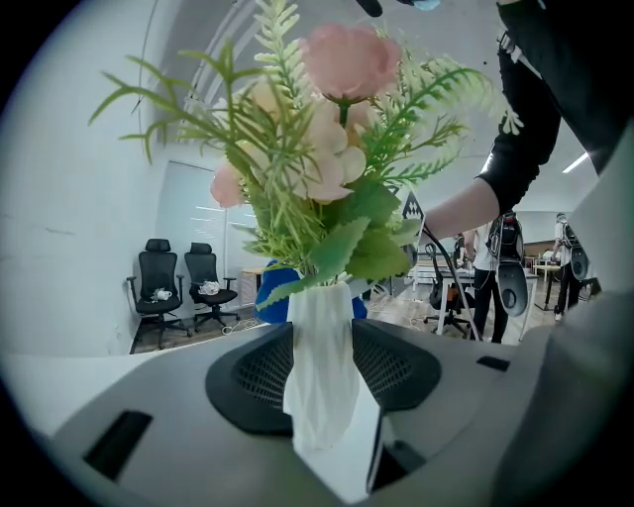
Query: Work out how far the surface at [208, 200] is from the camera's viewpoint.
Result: 2.01 m.
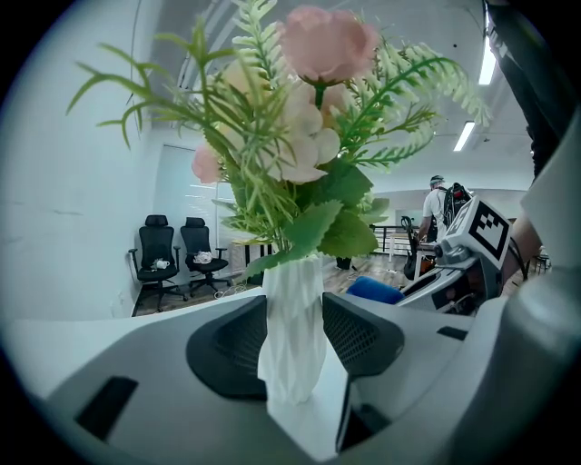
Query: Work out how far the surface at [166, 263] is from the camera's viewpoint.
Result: 1.47 m.
